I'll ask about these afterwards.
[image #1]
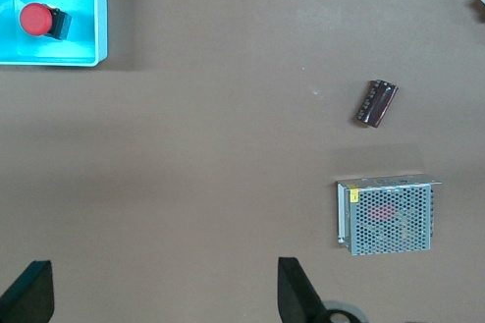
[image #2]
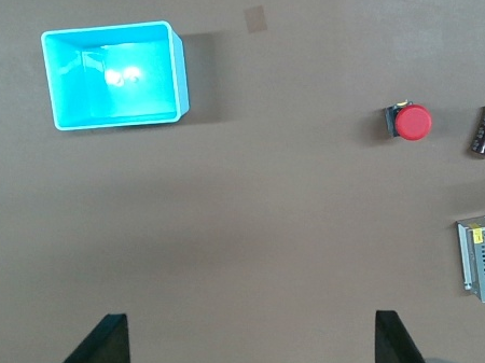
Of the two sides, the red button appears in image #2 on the right.
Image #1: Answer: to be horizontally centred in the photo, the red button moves right.
